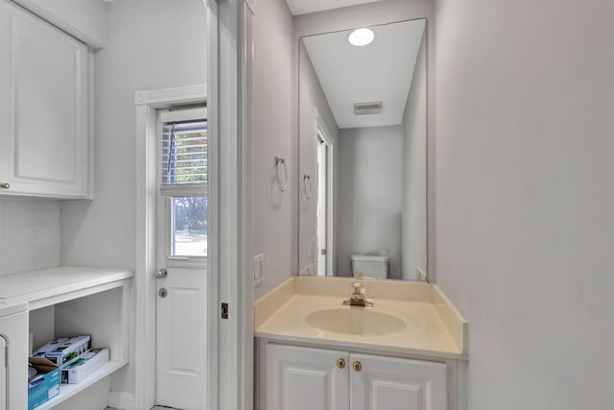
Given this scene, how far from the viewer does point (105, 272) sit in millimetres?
1962

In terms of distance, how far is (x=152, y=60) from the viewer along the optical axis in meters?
2.04

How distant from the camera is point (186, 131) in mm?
2061

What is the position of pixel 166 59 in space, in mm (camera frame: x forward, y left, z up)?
(2012, 923, 958)

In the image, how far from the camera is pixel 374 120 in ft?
5.66

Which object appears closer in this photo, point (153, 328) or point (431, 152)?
point (431, 152)

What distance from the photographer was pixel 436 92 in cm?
151

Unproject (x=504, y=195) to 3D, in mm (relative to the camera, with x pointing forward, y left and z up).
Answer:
(695, -447, 22)

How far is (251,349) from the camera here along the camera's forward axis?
1.17 metres

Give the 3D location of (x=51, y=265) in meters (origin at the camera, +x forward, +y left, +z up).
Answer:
(2.08, 1.74, -0.41)

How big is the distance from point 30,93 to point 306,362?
6.81 feet

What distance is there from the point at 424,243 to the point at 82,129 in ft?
7.46

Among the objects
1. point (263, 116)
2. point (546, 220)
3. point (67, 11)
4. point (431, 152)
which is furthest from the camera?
point (67, 11)

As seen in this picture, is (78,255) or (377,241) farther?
(78,255)

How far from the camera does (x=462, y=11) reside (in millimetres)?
1020

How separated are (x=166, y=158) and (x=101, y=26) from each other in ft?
3.34

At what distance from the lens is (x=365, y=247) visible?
67.9 inches

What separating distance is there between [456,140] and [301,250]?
3.19 ft

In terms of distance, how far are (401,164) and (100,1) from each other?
7.48 feet

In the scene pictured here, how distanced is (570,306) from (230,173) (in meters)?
0.96

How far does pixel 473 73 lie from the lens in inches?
35.7

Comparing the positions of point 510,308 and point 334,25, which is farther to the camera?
point 334,25

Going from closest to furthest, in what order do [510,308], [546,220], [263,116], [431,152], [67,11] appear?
[546,220] < [510,308] < [263,116] < [431,152] < [67,11]
